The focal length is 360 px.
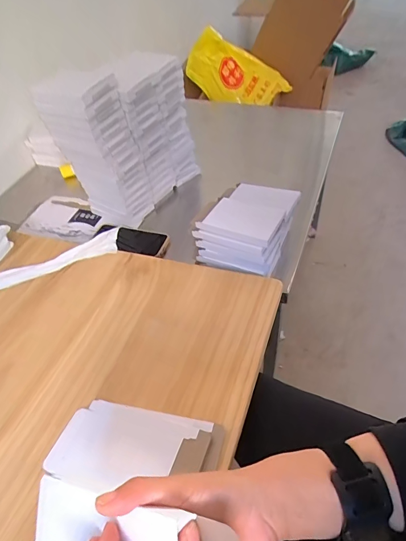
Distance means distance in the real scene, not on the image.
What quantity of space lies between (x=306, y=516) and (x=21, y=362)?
493 millimetres

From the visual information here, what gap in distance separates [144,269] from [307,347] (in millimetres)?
675

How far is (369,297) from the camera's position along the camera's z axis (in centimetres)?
125.8

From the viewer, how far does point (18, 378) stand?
0.545 metres

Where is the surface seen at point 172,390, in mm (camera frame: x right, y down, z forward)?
(-43, 171, 493)

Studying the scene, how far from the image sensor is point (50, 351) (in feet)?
1.891

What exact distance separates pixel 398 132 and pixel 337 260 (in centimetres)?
100.3

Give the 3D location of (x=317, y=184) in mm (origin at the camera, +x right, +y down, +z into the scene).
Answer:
(346, -252, 1098)

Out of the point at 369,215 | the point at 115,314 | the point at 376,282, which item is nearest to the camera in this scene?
the point at 115,314

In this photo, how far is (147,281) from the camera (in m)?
0.647

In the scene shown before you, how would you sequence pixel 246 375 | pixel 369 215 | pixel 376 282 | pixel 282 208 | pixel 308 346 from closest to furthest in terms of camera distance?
pixel 246 375 → pixel 282 208 → pixel 308 346 → pixel 376 282 → pixel 369 215

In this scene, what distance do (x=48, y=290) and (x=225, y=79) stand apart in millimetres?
1297

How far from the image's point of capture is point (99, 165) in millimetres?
760

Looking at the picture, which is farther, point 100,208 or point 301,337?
point 301,337

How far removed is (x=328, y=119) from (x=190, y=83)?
657 mm

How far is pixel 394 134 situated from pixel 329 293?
1187 millimetres

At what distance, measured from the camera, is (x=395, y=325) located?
1.170 metres

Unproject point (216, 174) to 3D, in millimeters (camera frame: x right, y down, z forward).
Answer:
(45, -284, 1138)

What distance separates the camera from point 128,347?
21.51 inches

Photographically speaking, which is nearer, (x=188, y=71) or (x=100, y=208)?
(x=100, y=208)

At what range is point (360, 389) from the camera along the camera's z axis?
0.989 metres

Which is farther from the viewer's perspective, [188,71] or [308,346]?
[188,71]

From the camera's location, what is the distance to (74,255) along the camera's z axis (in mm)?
694
